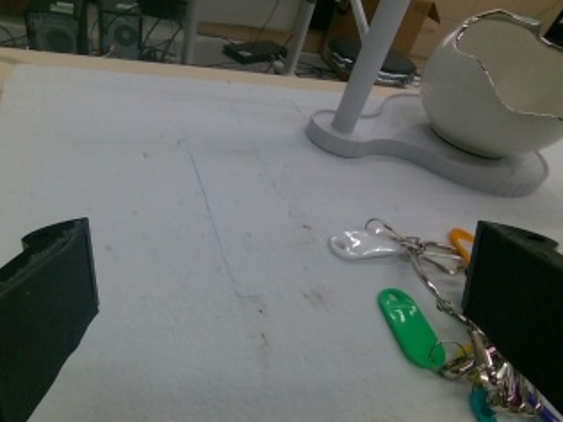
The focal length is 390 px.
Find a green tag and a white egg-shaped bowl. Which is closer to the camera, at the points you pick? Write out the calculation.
Green tag: pixel (423, 349), depth ≈ 19.3 cm
White egg-shaped bowl: pixel (535, 88), depth ≈ 36.8 cm
Comparison: 19.3 < 36.8
Closer to the camera: green tag
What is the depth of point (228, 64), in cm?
218.9
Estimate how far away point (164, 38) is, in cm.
196.8
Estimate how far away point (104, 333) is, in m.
0.170
